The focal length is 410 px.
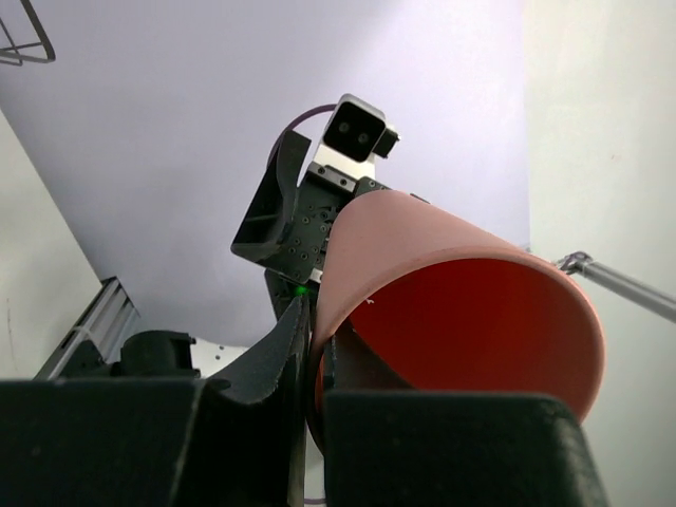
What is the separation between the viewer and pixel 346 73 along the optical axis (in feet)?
2.32

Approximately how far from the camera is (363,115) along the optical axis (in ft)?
1.10

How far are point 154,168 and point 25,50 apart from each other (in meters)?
0.23

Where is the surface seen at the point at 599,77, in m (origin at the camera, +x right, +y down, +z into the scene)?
(0.600, -0.407, 0.932)

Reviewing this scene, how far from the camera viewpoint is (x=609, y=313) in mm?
1245

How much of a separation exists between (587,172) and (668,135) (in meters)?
0.23

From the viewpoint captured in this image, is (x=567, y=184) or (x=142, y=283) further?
(x=567, y=184)

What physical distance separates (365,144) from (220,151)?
1.409ft

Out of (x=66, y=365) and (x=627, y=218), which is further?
(x=627, y=218)

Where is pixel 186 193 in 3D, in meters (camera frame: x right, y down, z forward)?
(-0.261, -0.109, 0.718)

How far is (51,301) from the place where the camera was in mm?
538

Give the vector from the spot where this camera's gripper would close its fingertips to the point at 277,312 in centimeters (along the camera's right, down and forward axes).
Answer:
(-5.9, 4.4, 30.5)

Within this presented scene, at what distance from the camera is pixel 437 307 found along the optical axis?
7.74 inches

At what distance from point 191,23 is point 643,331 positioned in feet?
4.99

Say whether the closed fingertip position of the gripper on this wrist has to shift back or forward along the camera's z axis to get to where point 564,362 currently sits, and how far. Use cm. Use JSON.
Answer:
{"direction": "back", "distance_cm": 1.8}

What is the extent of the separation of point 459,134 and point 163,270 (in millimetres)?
625

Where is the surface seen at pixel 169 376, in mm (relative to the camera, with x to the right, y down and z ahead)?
(-190, 137, 468)

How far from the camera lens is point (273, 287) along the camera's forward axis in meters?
0.46

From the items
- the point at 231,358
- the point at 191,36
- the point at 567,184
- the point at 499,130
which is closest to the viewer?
the point at 231,358

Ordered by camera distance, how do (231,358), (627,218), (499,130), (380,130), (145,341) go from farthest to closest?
(627,218), (499,130), (231,358), (145,341), (380,130)

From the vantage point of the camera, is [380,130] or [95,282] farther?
[95,282]

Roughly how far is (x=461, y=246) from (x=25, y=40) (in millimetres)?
749

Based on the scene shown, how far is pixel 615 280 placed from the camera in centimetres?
87.2

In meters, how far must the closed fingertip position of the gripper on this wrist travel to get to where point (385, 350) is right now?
0.05

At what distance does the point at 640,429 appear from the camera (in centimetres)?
154.3

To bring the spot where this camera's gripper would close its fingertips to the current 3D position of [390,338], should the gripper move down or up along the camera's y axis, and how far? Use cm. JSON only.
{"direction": "down", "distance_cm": 2.1}

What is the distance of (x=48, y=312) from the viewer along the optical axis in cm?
52.5
